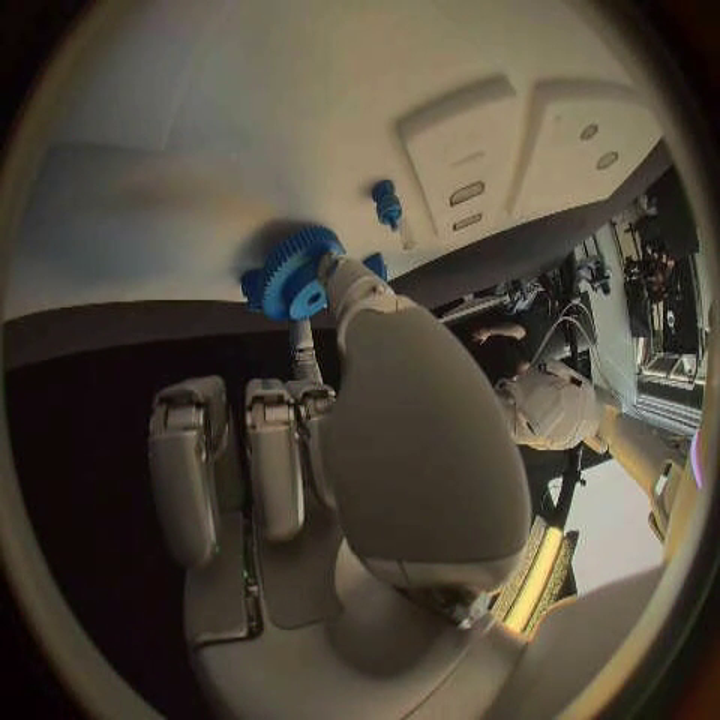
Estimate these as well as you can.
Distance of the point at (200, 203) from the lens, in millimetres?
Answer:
63 mm
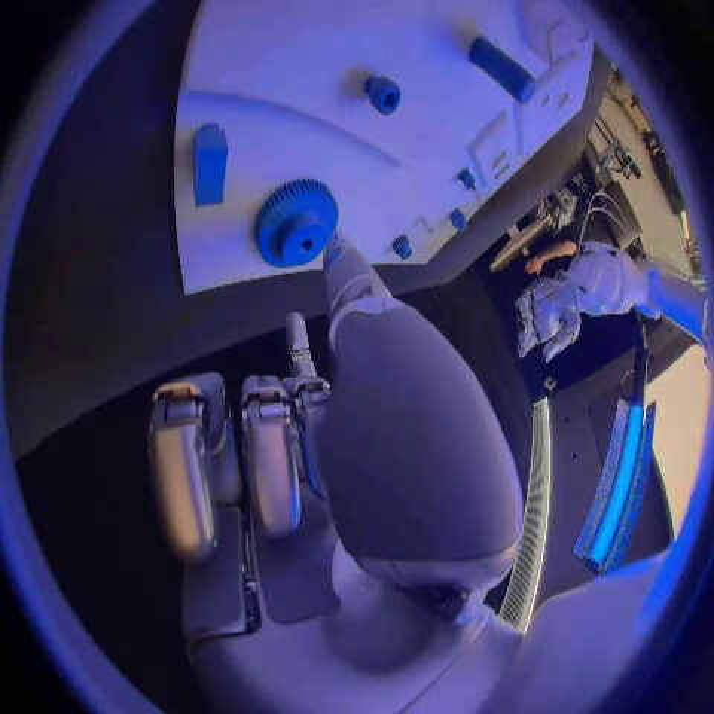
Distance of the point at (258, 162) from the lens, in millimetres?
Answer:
79 mm
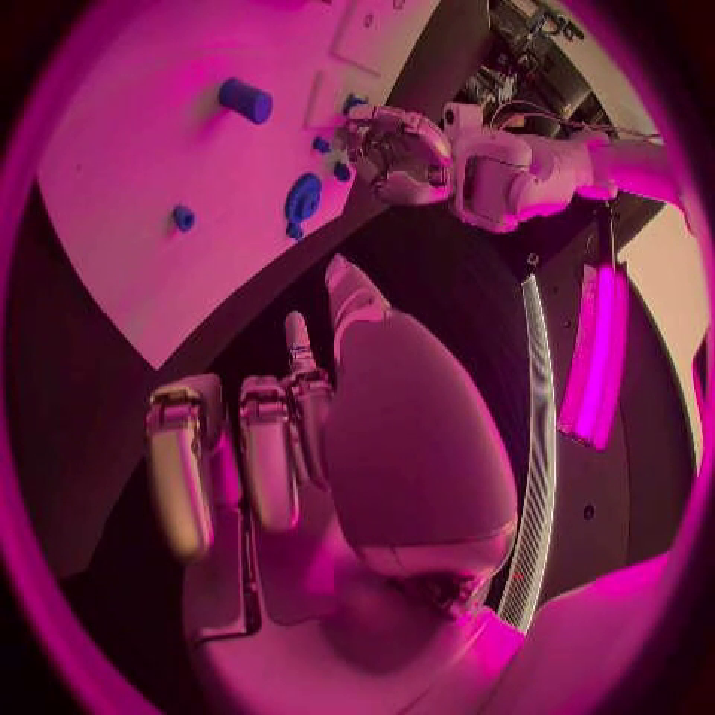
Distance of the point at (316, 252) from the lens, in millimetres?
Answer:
431 mm
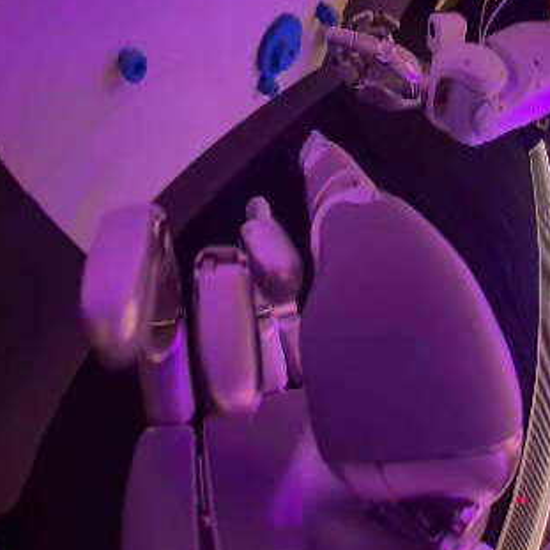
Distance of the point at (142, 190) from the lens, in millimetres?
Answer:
203 mm
